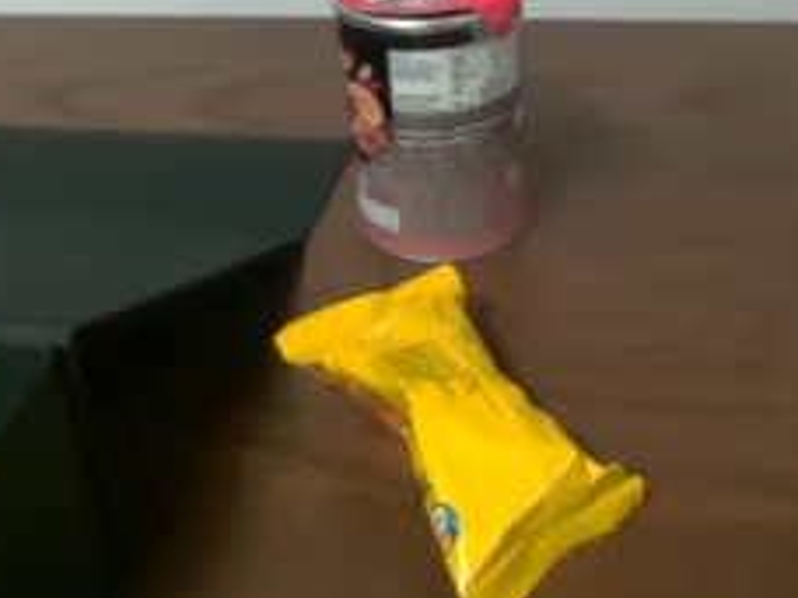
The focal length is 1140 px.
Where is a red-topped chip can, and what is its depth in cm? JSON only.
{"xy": [425, 1], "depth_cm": 39.9}
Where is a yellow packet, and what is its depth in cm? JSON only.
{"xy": [519, 494], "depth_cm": 29.5}
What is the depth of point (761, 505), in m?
0.32
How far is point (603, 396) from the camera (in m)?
0.36
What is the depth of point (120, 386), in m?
0.31
